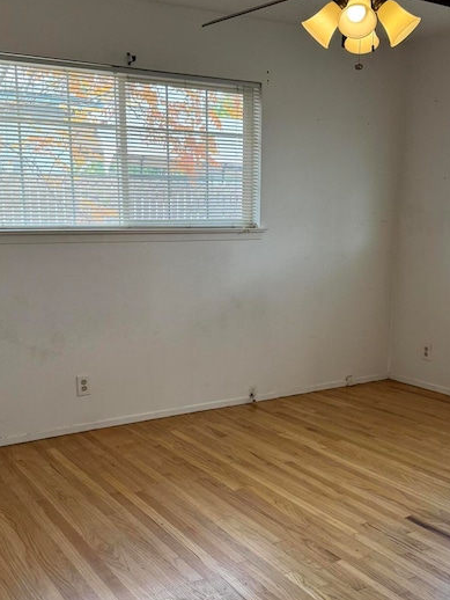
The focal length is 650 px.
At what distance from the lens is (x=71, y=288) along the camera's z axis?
4.01 metres

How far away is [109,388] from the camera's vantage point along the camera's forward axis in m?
4.21

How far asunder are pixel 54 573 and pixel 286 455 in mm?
1628

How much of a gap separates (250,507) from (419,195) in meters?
3.17

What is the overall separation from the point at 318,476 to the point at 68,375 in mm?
1690

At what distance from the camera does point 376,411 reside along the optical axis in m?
4.56

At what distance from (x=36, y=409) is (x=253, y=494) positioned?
1.56 meters

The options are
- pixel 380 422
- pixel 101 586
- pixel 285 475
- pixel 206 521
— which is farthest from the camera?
pixel 380 422

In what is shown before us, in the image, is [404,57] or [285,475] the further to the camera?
[404,57]

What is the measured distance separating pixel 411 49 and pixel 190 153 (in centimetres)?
211

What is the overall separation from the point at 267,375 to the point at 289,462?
132cm

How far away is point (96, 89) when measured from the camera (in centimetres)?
400

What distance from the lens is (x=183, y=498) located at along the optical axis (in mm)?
3099

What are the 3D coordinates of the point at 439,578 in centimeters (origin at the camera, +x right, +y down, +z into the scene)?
(81, 105, 237)

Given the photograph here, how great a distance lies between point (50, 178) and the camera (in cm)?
390

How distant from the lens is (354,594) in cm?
226

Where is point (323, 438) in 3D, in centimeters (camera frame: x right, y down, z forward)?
(61, 87, 399)

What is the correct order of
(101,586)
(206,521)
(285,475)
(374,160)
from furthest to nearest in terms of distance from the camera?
(374,160)
(285,475)
(206,521)
(101,586)

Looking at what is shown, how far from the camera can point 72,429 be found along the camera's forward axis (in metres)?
4.09

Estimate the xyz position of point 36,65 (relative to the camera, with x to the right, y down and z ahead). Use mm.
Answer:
(-1073, -1324, 3820)

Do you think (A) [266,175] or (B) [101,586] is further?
(A) [266,175]

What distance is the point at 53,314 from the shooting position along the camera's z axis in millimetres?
3976
